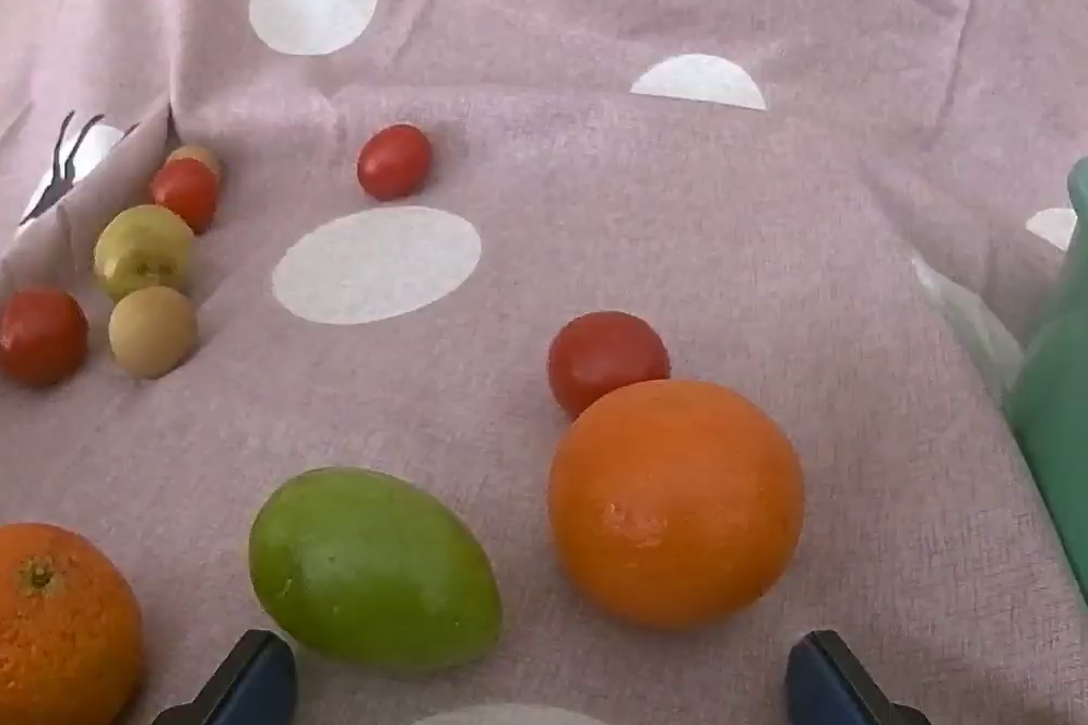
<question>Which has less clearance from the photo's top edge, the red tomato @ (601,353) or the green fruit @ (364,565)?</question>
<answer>the red tomato</answer>
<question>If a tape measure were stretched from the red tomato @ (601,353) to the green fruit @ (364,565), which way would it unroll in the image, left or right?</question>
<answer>left</answer>
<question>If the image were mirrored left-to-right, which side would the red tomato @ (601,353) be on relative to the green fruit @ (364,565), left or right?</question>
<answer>left</answer>
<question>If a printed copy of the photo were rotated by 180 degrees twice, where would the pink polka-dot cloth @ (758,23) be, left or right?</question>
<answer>right</answer>
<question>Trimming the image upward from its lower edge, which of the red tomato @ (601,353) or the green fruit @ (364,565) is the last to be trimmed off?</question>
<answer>the red tomato</answer>
